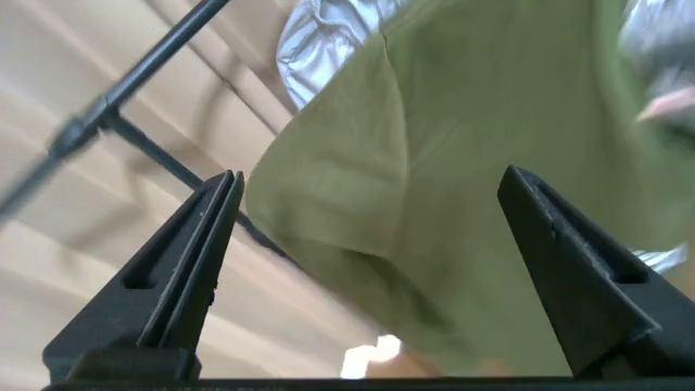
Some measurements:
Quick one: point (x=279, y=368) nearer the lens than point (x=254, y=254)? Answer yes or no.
no
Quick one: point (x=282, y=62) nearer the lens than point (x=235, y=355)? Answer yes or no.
yes
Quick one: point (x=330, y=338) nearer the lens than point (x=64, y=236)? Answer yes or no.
no
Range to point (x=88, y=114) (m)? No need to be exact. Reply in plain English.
I'd say 0.44m.
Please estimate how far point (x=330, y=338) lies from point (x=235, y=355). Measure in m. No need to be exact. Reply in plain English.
Somewhere around 0.32m.
